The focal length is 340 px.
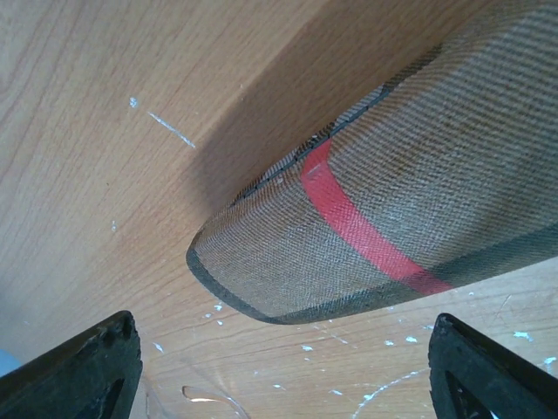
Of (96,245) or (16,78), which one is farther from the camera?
(96,245)

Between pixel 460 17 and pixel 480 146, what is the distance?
4.1 centimetres

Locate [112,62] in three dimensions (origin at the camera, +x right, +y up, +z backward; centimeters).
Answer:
(-6.6, 5.8, -13.4)

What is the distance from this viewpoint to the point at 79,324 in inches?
13.06

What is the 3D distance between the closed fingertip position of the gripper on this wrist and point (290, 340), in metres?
0.121

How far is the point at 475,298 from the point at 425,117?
9.9cm

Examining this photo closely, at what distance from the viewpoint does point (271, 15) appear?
0.335 ft

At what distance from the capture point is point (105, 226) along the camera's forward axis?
0.680 ft

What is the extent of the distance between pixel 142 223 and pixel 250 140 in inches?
3.74

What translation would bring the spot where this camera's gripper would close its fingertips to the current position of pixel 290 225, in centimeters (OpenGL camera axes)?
(0.2, 2.8, -0.1)

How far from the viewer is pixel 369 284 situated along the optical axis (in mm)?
103

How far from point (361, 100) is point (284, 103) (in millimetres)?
27

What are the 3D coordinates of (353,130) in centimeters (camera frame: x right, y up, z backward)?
(1.8, 1.9, -8.2)

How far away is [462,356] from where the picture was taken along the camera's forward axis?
0.078m

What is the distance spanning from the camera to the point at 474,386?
7.5cm

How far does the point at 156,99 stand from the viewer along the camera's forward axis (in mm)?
137

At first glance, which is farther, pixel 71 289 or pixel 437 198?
pixel 71 289

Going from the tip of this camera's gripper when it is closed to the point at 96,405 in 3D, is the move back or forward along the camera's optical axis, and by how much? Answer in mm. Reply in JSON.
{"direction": "back", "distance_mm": 17}

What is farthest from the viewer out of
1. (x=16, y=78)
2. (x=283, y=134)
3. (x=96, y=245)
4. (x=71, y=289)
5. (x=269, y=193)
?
(x=71, y=289)

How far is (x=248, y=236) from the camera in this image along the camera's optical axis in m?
0.107

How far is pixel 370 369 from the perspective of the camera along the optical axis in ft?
0.631

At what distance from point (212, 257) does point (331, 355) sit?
0.116 metres

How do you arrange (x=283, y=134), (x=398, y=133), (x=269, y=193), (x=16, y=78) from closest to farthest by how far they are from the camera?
1. (x=398, y=133)
2. (x=269, y=193)
3. (x=283, y=134)
4. (x=16, y=78)

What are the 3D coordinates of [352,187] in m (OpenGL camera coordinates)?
(0.018, 0.005, -0.083)

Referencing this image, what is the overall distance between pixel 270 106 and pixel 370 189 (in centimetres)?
5.6

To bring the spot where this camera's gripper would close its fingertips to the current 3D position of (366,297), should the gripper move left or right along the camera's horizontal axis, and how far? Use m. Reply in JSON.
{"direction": "right", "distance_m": 0.026}

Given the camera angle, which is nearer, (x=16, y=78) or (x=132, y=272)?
(x=16, y=78)
